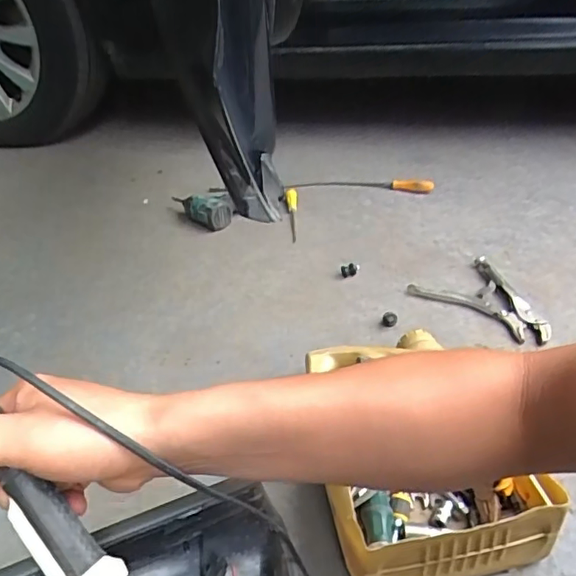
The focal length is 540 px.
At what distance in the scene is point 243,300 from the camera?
36.53 inches

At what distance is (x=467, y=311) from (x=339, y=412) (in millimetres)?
597

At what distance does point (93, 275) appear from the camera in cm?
99.1

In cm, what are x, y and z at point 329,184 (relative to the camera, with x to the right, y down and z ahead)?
(10.2, -25.3, 130.9)

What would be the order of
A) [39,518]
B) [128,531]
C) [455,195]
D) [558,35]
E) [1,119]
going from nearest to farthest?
[39,518] → [128,531] → [455,195] → [558,35] → [1,119]

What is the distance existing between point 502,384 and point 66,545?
25.9cm

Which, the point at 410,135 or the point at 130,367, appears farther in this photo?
the point at 410,135

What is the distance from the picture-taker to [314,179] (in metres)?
1.330

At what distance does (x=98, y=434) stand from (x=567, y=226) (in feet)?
3.472

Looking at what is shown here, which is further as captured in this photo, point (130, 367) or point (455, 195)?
point (455, 195)

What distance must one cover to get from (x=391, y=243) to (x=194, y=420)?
0.809 m

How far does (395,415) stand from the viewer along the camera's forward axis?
317 mm

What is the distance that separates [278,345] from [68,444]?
1.821ft

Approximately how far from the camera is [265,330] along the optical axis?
0.846 meters

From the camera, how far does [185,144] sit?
1543mm

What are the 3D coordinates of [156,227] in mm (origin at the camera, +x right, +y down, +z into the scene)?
(-284, -130, 1158)

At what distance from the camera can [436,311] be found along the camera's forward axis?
0.866 metres

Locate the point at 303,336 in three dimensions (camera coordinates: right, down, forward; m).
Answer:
(0.025, 0.075, 0.830)

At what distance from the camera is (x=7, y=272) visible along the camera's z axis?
103.9 cm

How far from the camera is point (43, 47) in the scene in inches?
54.51

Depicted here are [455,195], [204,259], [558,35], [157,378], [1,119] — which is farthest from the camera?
[1,119]

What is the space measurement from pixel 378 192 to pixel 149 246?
540 mm

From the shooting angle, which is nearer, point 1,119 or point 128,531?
point 128,531
